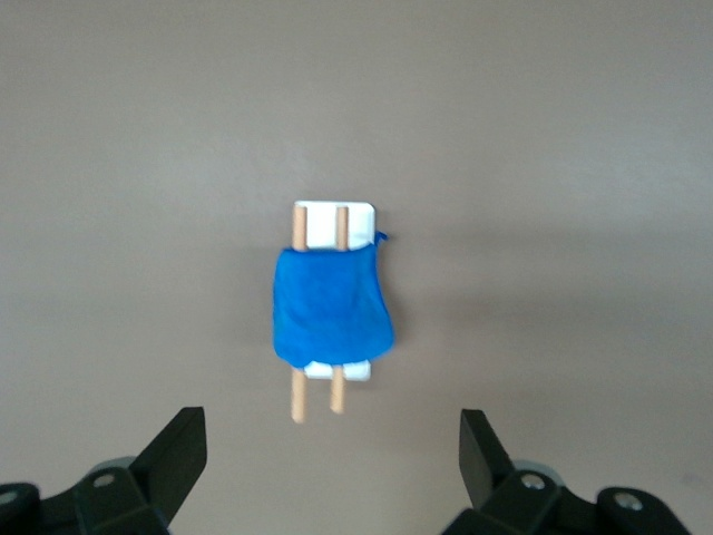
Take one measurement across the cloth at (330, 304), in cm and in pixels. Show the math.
Physical size: about 12.9 cm
Opposite edges: (326, 249), (335, 365)
Apparent size = sqrt((335 - 326)^2 + (365 - 249)^2) = 116 px
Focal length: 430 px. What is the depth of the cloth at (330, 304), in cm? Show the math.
Distance from the camera = focal length * physical size / apparent size = 430 * 12.9 / 116 = 47.8 cm
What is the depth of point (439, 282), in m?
0.579
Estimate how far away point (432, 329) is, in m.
0.589
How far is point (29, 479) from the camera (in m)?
0.671
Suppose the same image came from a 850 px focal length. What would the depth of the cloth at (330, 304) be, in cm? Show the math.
Distance from the camera = focal length * physical size / apparent size = 850 * 12.9 / 116 = 94.5 cm
